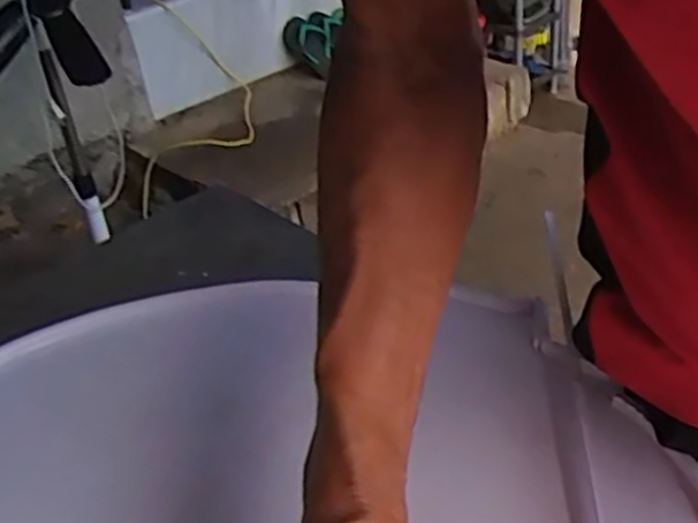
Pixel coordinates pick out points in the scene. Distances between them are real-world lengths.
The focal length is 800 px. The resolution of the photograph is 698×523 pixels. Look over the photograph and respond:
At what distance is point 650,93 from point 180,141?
78.26 inches

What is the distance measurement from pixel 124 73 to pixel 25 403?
162.6 centimetres

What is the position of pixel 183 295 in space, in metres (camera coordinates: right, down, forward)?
(-0.122, 0.025, 0.604)

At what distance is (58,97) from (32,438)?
0.98m

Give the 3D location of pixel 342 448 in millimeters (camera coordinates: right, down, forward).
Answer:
(-2, 72, 311)

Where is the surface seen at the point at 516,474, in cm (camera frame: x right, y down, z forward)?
(9.3, 11.8, 44.5)

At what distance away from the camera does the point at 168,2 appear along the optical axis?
6.763 ft

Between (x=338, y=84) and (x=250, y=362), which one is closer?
(x=338, y=84)

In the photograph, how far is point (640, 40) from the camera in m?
0.24

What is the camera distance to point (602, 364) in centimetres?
43.9

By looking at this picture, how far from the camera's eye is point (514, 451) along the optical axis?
17.90 inches

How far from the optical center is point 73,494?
50.5 cm

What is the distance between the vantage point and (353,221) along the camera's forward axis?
14.13 inches

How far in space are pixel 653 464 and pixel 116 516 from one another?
0.32m

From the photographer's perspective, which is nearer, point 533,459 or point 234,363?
point 533,459

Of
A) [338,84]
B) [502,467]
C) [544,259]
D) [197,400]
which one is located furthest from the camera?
[544,259]

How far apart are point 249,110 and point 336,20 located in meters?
0.44

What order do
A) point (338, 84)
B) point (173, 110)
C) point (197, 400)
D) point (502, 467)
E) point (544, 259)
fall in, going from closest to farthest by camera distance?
point (338, 84)
point (502, 467)
point (197, 400)
point (544, 259)
point (173, 110)

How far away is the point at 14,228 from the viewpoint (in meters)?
2.04

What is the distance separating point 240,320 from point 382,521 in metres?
0.30

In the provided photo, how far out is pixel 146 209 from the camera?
2.06 m

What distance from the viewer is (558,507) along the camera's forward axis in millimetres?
426

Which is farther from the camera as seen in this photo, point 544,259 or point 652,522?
point 544,259
